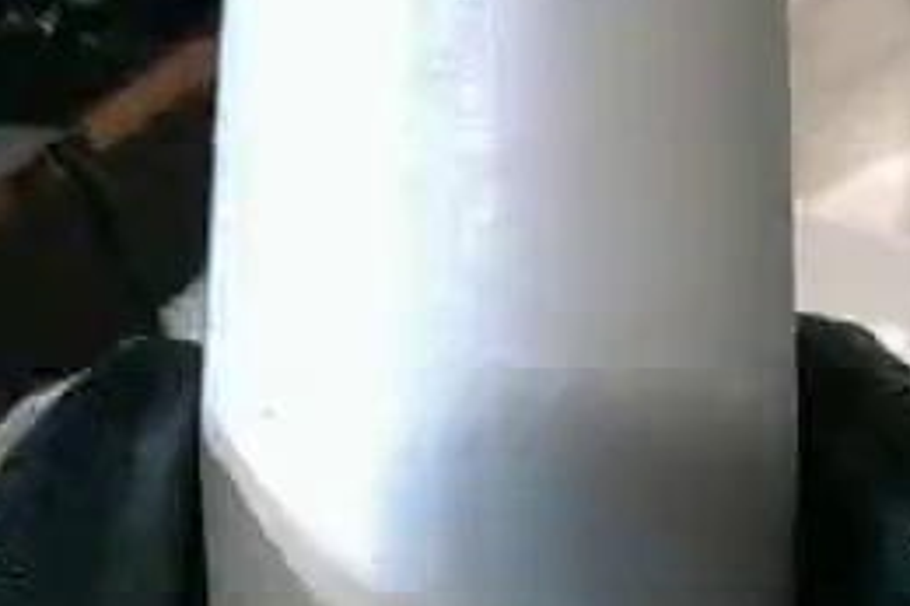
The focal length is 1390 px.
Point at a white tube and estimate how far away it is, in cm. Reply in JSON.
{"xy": [498, 327], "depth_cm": 8.0}
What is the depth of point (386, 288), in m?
0.08
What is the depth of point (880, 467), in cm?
8.3
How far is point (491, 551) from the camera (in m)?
0.08
